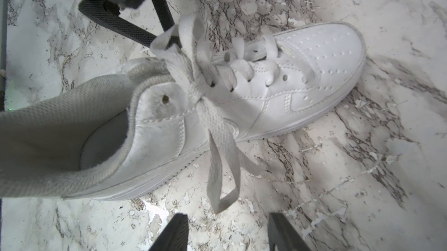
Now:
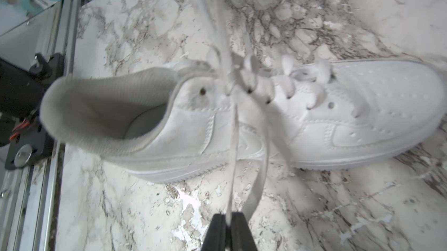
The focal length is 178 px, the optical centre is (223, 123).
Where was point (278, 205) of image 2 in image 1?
[246, 207]
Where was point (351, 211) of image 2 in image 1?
[312, 208]
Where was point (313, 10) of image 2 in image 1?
[278, 6]
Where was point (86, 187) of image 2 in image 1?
[34, 206]
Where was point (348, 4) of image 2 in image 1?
[311, 1]
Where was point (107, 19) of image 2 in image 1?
[47, 2]
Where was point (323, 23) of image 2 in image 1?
[287, 21]
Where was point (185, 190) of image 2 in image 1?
[151, 201]
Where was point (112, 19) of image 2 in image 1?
[53, 2]
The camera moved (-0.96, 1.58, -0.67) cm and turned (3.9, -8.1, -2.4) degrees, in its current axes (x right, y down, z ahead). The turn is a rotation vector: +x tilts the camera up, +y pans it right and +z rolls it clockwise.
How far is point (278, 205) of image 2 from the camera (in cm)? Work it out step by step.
In image 1: (246, 207)
Lens distortion: small, but non-square pixels can throw off triangulation
Depth ≈ 16.3 cm
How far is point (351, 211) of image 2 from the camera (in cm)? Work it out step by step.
In image 1: (312, 208)
Lens distortion: small, but non-square pixels can throw off triangulation
Depth ≈ 14.8 cm
